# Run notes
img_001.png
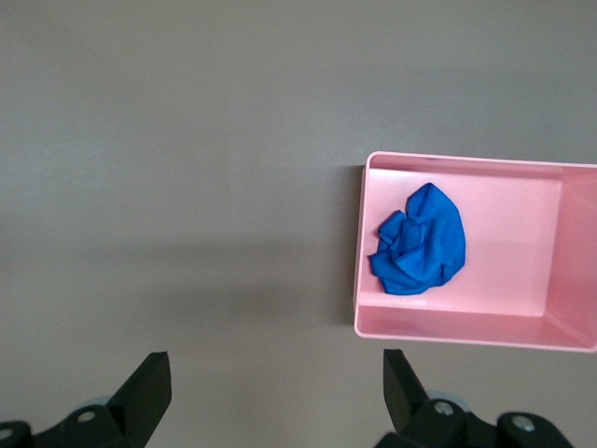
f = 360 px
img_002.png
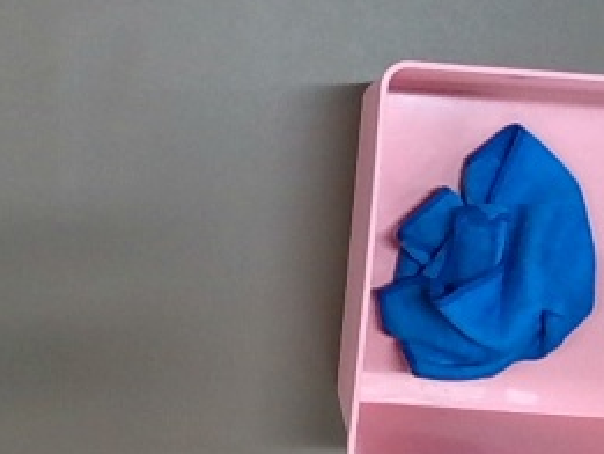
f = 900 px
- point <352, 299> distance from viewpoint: 23.8 inches
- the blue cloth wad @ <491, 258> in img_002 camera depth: 23.8 inches
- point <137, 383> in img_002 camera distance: 24.6 inches
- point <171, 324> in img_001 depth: 23.3 inches
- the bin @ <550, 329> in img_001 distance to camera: 20.9 inches
